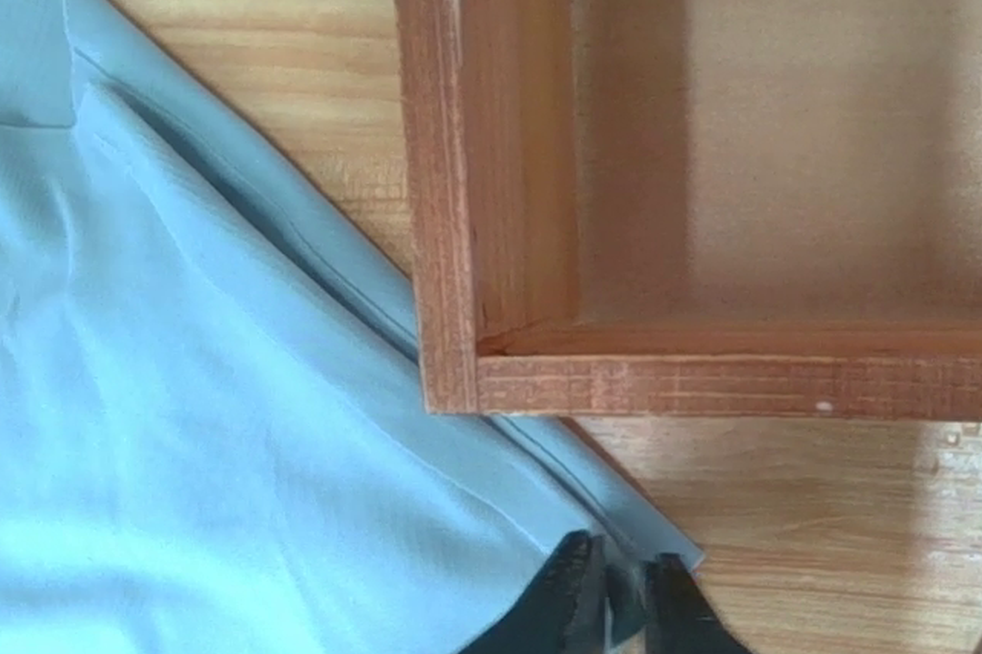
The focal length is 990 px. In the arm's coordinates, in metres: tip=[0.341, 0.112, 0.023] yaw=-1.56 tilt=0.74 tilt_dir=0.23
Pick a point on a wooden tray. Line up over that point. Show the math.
Wooden tray: pixel (962, 166)
Spot straight below the gripper: (632, 559)
Gap right in the picture ~ 0.048 m
Gap up in the picture ~ 0.058 m
Picture right, in the arm's axes = (cos(yaw), sin(yaw)) = (cos(-1.56), sin(-1.56)) = (0.011, -1.000)
Picture up, in the arm's axes = (-sin(yaw), cos(yaw)) = (1.000, 0.011)
Move = gap right * picture right + gap up * picture up = 0.048 * (0.011, -1.000) + 0.058 * (1.000, 0.011) = (0.059, -0.047) m
Target = tip + move = (0.341, 0.112) + (0.059, -0.047) = (0.400, 0.065) m
Distance to move = sqrt(0.059**2 + (-0.047)**2) = 0.075 m
Lined up to begin with (within 0.02 m)? 0.075 >= 0.02, so no
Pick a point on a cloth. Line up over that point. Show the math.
Cloth: pixel (158, 529)
Spot straight below the gripper: (632, 559)
Gap right in the picture ~ -0.085 m
Gap up in the picture ~ 0.002 m
Picture right, in the arm's axes = (cos(yaw), sin(yaw)) = (cos(-1.56), sin(-1.56)) = (0.011, -1.000)
Picture up, in the arm's axes = (-sin(yaw), cos(yaw)) = (1.000, 0.011)
Move = gap right * picture right + gap up * picture up = -0.085 * (0.011, -1.000) + 0.002 * (1.000, 0.011) = (0.001, 0.085) m
Target = tip + move = (0.341, 0.112) + (0.001, 0.085) = (0.342, 0.197) m
Distance to move = sqrt(0.001**2 + 0.085**2) = 0.085 m
Lined up to begin with (within 0.02 m)? 0.085 >= 0.02, so no
